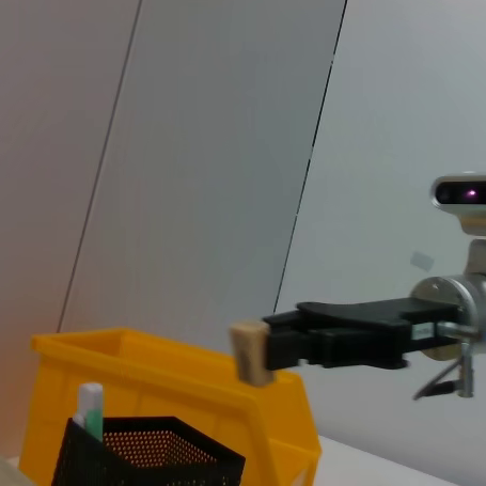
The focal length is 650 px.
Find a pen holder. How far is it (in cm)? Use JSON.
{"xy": [152, 451], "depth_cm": 39.1}
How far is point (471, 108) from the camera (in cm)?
87.9
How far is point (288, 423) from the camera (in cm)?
57.4
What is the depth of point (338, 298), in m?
0.906
